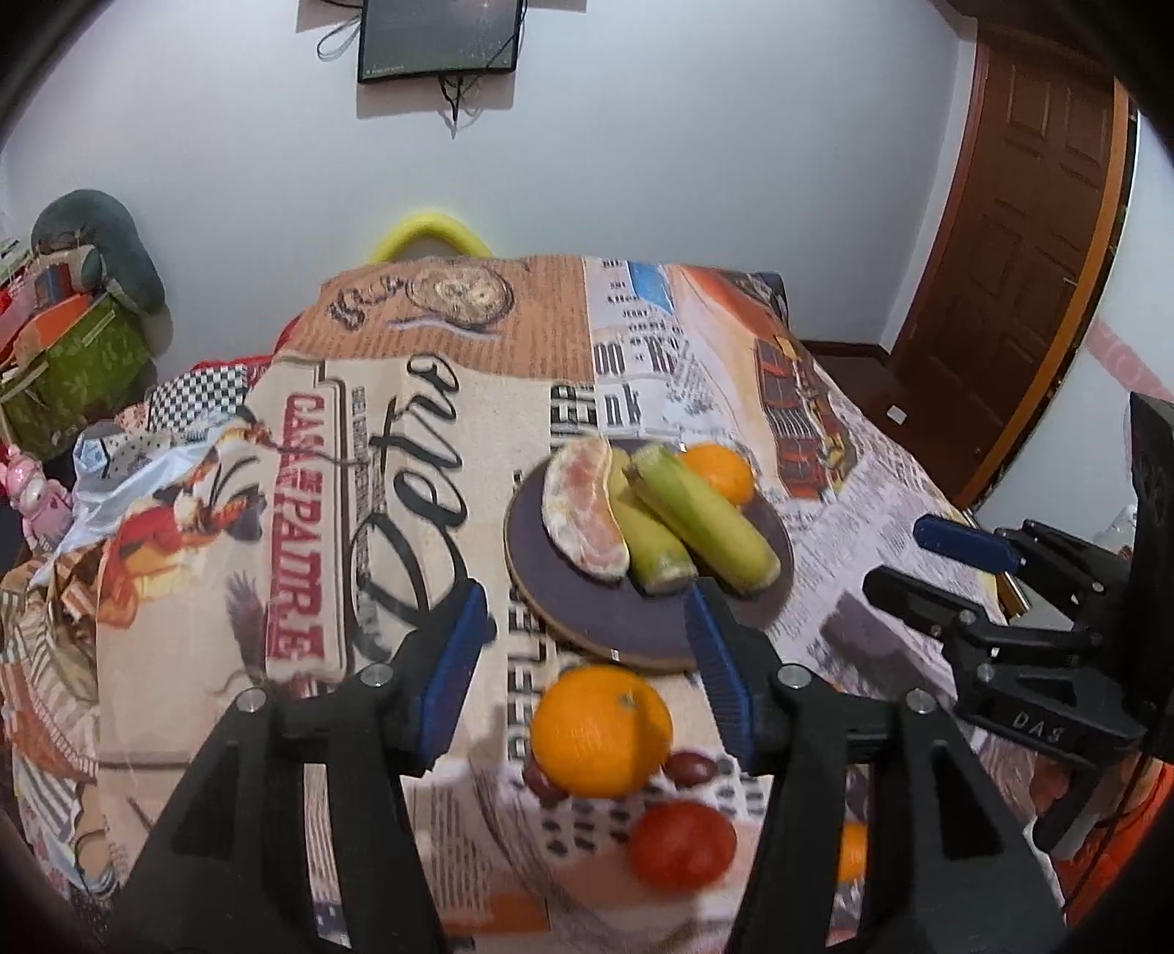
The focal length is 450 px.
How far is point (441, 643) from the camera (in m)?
0.088
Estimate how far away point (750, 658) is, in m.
0.080
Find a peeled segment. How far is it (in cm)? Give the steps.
Pixel: (580, 525)
Endpoints: (542, 518), (610, 507)
Apparent size = √((610 − 542)² + (518 − 507)²) = 69 px
Physical size ≈ 4.3 cm
Depth = focal length × physical size / apparent size = 450 × 4.3 / 69 = 28.0 cm
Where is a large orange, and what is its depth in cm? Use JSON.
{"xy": [601, 726], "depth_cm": 16.7}
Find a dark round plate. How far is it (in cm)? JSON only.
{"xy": [617, 624], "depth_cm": 24.8}
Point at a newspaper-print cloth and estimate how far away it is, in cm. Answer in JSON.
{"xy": [283, 568], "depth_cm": 22.7}
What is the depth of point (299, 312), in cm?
108.0
